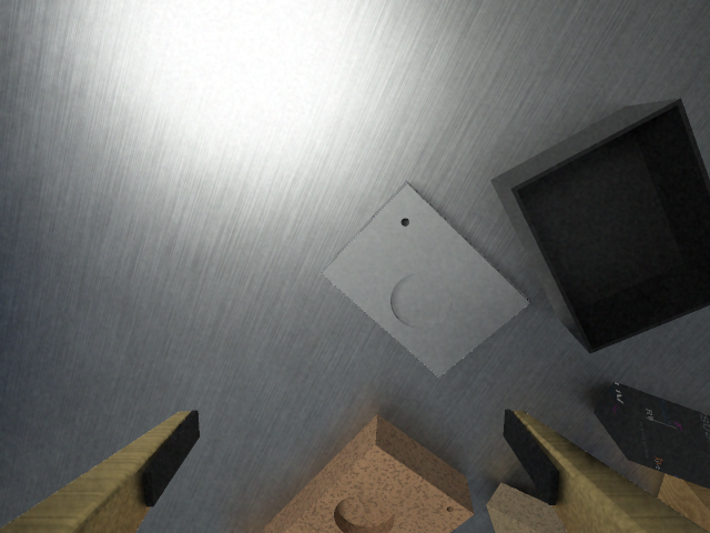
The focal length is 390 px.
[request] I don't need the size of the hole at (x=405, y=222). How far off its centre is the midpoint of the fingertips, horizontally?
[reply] 3.3 cm.
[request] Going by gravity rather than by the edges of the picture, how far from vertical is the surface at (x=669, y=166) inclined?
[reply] 0 deg.
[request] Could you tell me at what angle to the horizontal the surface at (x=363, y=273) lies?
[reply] 0 deg.
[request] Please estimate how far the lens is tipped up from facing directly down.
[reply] 19 deg.
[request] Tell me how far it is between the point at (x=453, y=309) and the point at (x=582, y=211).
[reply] 11.3 cm.
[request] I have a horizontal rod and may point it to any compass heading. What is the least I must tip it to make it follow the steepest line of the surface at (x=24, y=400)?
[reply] 0 deg.
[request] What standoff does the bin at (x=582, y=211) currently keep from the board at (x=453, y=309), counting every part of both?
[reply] 1.5 cm.
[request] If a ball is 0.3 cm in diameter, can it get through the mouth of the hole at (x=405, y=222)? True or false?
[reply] True.
